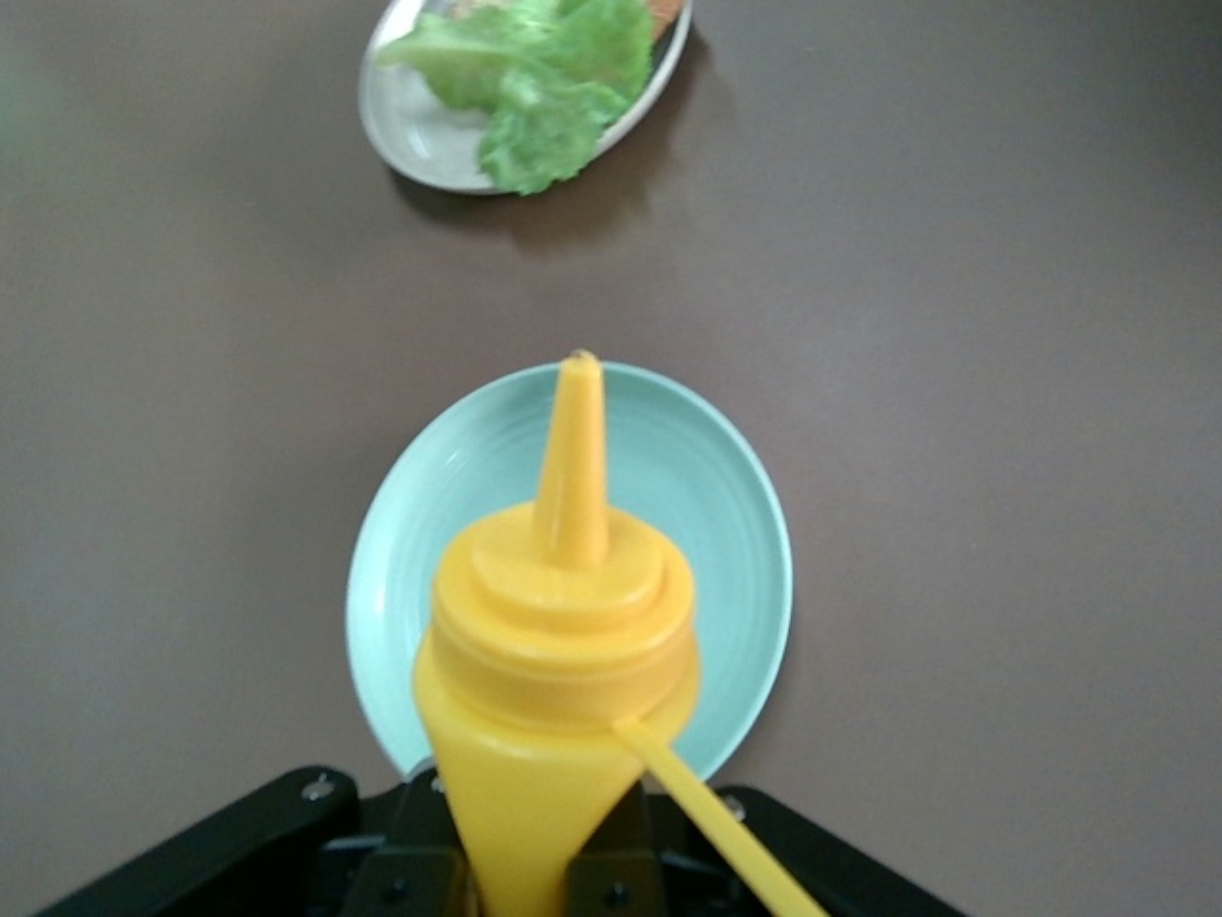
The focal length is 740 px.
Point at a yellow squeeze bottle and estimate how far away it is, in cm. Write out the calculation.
Location: (562, 635)
Endpoints: (438, 573), (683, 725)
Span in the image = sqrt((683 - 438)^2 + (725 - 573)^2) = 288 px
Actual span ≈ 4.1 cm
Distance from the camera = focal length * actual span / span in the image = 740 * 4.1 / 288 = 10.5 cm
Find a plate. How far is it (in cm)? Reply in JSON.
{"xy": [684, 472], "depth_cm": 32.2}
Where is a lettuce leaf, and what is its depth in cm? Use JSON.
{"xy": [554, 67], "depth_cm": 36.9}
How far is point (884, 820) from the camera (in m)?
0.271
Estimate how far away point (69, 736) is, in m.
0.393
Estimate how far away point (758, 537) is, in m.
0.297
